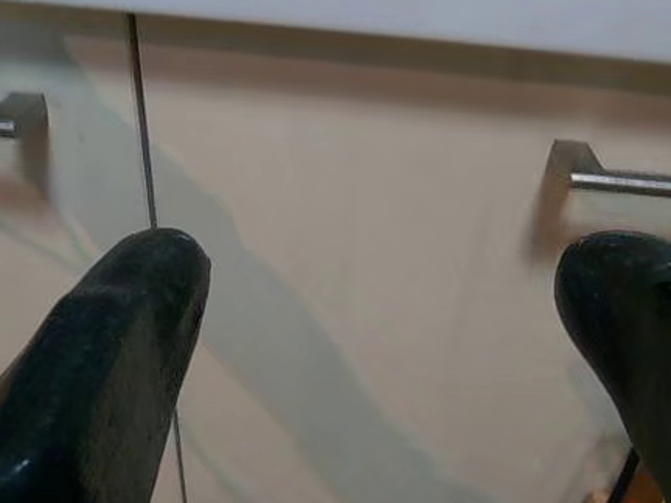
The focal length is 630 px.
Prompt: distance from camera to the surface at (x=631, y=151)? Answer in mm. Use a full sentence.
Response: From the viewpoint of this photo, the surface at (x=631, y=151) is 271 mm away.

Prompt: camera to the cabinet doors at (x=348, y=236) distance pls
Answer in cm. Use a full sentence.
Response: The distance between the lens and the cabinet doors at (x=348, y=236) is 31.4 cm.

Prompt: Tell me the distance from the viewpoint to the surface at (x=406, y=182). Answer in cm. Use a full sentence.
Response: The surface at (x=406, y=182) is at a depth of 29.1 cm.

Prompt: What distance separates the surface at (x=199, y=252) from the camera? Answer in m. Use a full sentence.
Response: The surface at (x=199, y=252) lies at roughly 0.099 m from the camera.

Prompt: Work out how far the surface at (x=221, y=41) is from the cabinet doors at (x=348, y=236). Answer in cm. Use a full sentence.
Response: The surface at (x=221, y=41) and the cabinet doors at (x=348, y=236) sit about 11.3 cm from each other.

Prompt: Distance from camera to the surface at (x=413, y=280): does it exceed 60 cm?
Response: no

